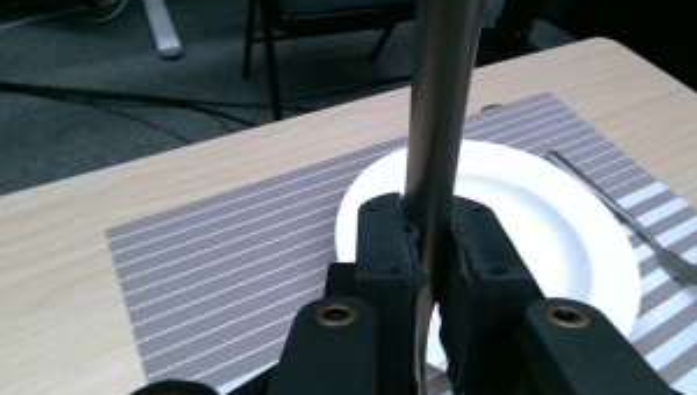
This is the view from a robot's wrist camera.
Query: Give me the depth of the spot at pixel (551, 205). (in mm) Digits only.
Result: 384
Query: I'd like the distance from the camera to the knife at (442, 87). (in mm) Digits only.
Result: 76
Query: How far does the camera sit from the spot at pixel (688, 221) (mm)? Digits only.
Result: 415
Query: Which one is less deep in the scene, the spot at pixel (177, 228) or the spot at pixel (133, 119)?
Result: spot at pixel (177, 228)
